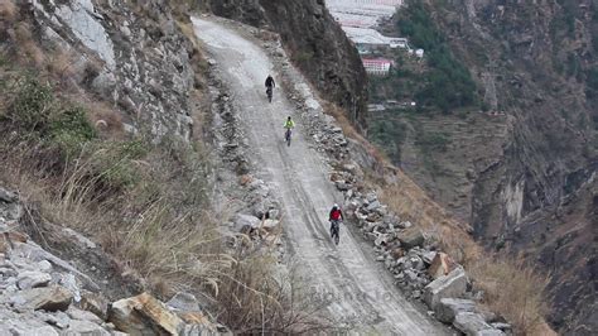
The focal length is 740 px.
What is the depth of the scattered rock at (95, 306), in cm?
407.0
